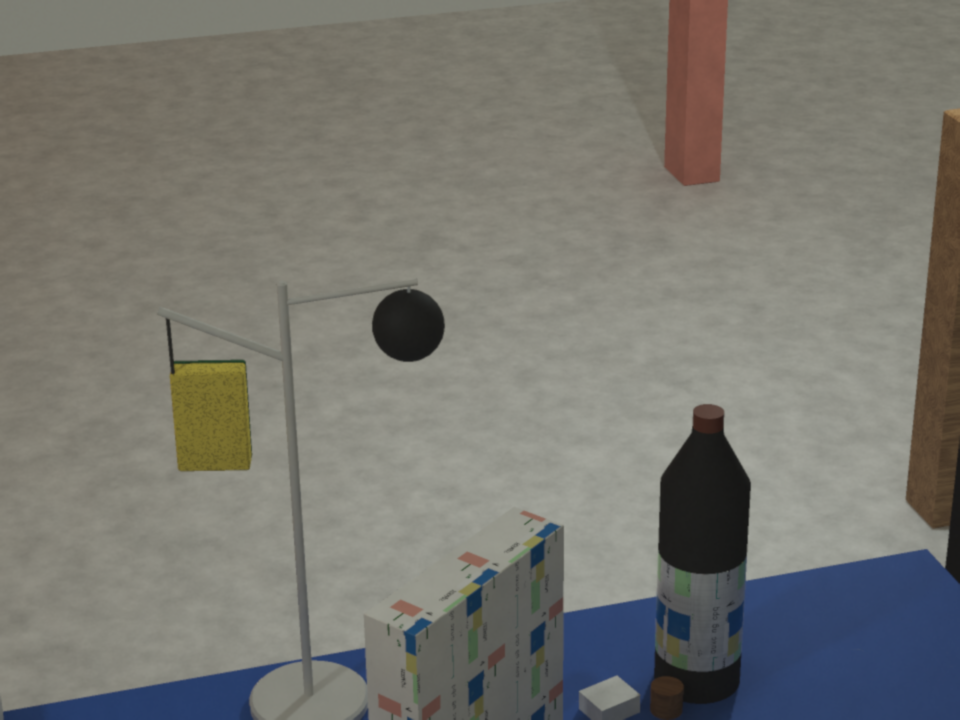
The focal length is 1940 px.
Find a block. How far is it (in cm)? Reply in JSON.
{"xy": [609, 700], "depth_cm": 192.7}
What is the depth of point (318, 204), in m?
4.78
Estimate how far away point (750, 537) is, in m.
3.38
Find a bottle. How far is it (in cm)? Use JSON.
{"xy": [702, 563], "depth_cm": 187.9}
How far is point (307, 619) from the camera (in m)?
1.91
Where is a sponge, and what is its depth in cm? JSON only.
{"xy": [211, 415], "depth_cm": 180.9}
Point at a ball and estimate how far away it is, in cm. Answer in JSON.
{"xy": [408, 325], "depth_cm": 173.7}
